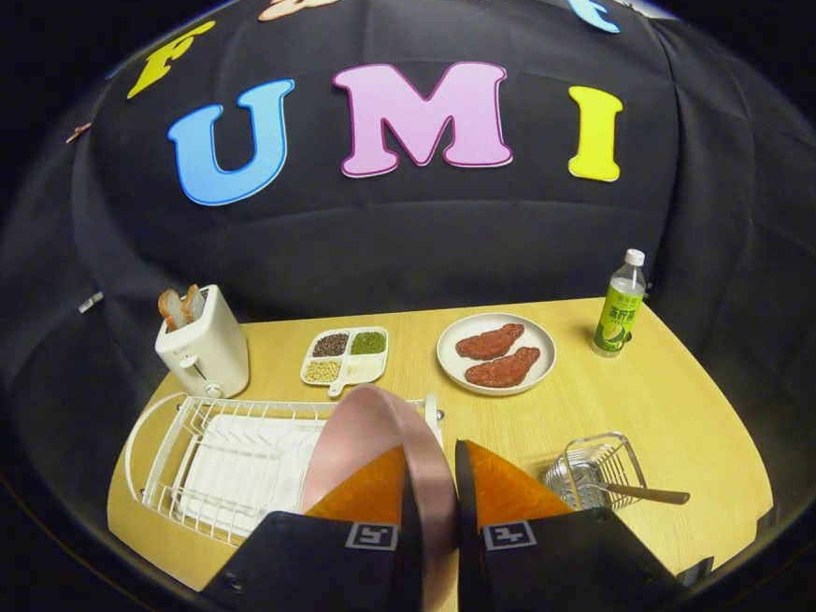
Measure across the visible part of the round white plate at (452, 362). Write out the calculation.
Physical size ≈ 19.6 cm
Opposite edges: (437, 354), (555, 354)
Size in pixels = 555 - 437 = 118 px
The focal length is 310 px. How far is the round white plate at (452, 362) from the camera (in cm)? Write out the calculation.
Depth = focal length × physical size / size in pixels = 310 × 19.6 / 118 = 51.5 cm
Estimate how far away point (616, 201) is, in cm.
62.3
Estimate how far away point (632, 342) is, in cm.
50.9
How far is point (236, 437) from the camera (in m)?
0.351
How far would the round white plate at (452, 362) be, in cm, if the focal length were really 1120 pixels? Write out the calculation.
Depth = focal length × physical size / size in pixels = 1120 × 19.6 / 118 = 186.0 cm
